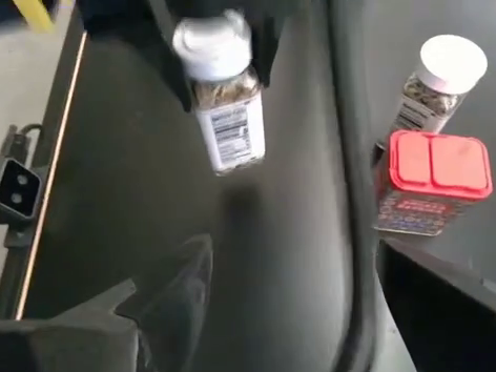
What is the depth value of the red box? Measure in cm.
Somewhere near 23.5 centimetres.

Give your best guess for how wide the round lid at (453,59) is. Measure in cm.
That'd be about 4.7 centimetres.

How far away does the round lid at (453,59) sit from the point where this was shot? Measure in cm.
Approximately 24.4 centimetres.

